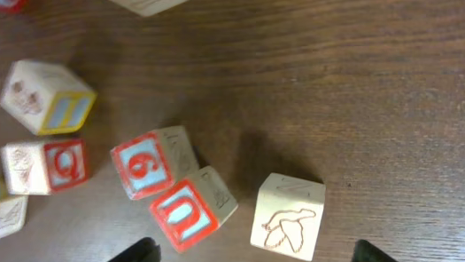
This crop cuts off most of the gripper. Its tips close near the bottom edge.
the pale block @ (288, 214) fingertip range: 1.6 in
